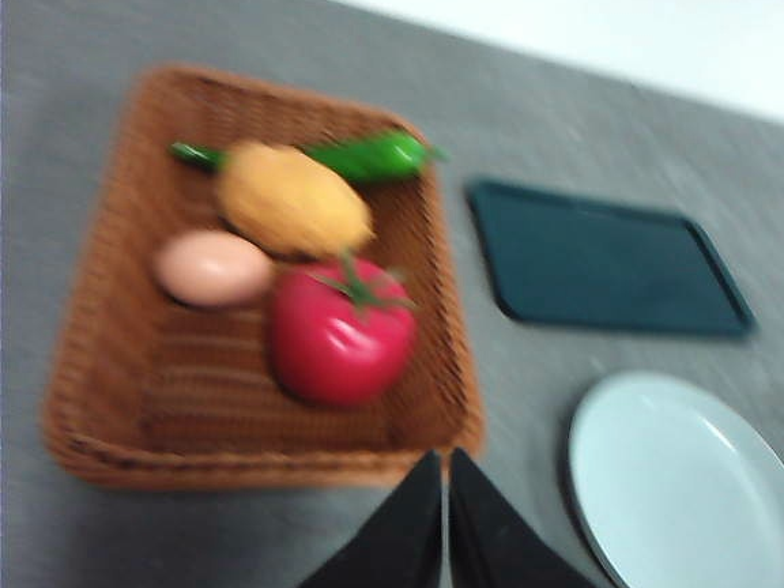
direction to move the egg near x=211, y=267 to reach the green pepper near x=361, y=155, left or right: right
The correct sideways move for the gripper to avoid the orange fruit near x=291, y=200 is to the right.
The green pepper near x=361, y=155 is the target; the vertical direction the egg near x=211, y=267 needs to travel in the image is up.
